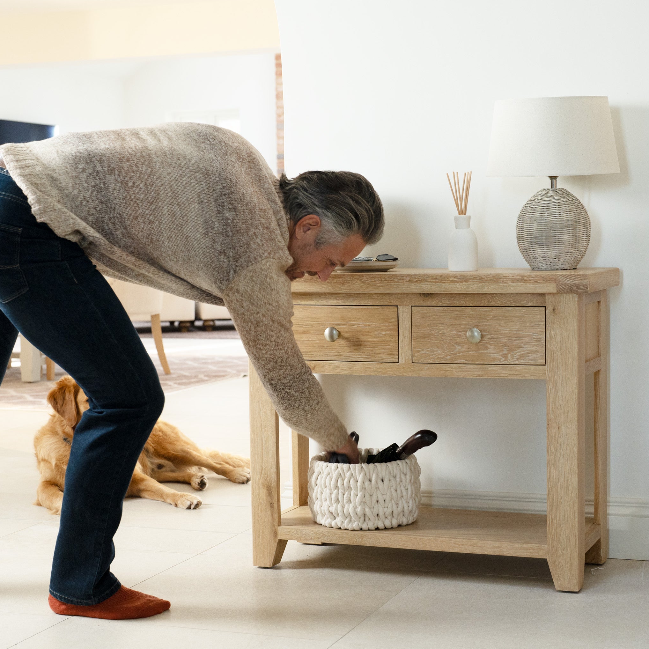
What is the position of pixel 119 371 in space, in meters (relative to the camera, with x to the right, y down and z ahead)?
(-0.39, 0.09, 1.63)

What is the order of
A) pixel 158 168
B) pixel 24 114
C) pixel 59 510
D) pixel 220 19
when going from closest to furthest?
pixel 158 168 → pixel 59 510 → pixel 220 19 → pixel 24 114

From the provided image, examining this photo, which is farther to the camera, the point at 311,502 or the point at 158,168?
the point at 311,502

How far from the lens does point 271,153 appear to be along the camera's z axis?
31.8ft

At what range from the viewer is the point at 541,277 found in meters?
1.88

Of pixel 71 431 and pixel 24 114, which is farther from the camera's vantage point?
pixel 24 114

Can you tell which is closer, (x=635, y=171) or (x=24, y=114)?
(x=635, y=171)

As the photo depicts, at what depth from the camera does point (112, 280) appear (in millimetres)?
5687

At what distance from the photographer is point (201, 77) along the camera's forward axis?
10.2m

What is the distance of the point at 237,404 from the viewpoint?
464 cm

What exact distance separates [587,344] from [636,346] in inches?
9.9

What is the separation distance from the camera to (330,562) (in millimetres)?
2178

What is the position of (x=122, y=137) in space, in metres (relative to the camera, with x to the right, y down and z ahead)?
(-0.37, -0.34, 1.59)

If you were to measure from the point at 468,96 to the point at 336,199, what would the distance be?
761 mm

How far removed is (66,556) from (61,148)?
79 centimetres

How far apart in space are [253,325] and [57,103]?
9.22 metres

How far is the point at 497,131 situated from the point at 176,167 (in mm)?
897

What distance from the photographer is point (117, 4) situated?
682 cm

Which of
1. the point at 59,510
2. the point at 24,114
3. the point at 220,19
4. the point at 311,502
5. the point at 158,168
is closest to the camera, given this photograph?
the point at 158,168

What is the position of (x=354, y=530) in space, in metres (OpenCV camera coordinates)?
(0.07, 0.49, 2.06)

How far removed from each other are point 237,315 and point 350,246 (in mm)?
318

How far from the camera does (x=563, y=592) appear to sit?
193cm

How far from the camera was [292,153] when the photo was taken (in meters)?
2.48
